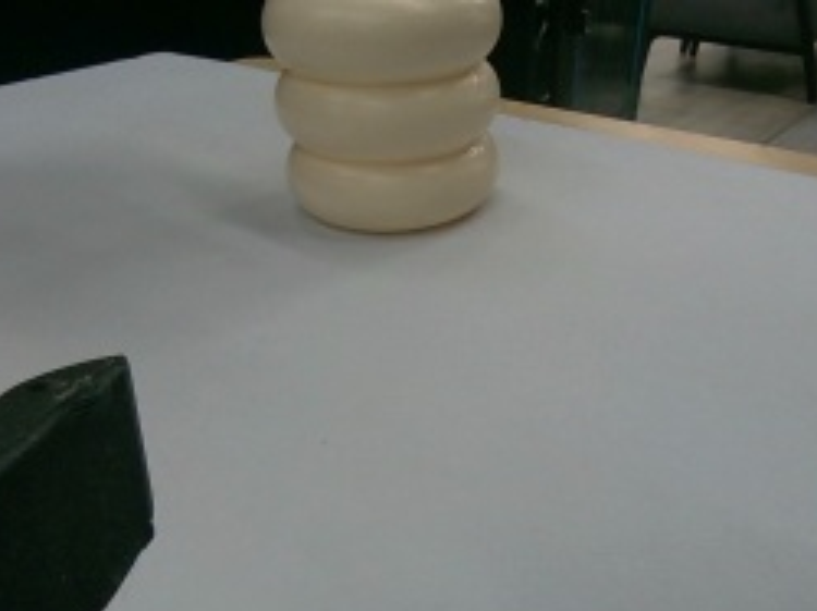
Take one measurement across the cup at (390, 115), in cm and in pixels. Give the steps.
Physical size ≈ 9.2 cm
Endpoints: (279, 115), (491, 115)
Size in pixels = 491 − 279 = 212 px
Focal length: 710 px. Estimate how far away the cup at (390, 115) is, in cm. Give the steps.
Depth = focal length × physical size ÷ size in pixels = 710 × 9.2 ÷ 212 = 30.8 cm
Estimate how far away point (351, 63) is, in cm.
27.8
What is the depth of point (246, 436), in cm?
21.5
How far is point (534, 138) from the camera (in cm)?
43.8
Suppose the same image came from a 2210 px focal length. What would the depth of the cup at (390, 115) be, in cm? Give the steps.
Depth = focal length × physical size ÷ size in pixels = 2210 × 9.2 ÷ 212 = 95.9 cm
